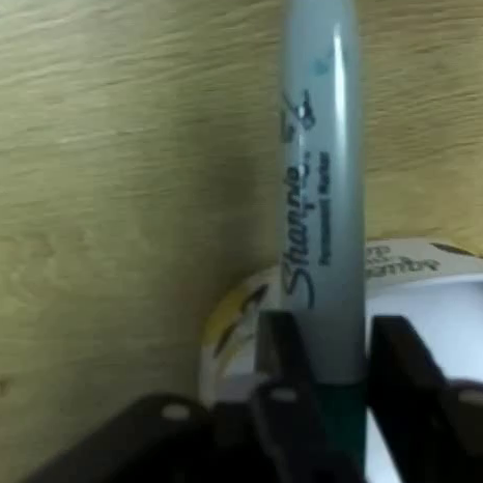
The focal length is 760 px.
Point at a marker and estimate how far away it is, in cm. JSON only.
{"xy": [321, 280], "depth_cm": 16.5}
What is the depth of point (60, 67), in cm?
30.4
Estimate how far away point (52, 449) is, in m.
0.374
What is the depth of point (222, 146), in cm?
32.9
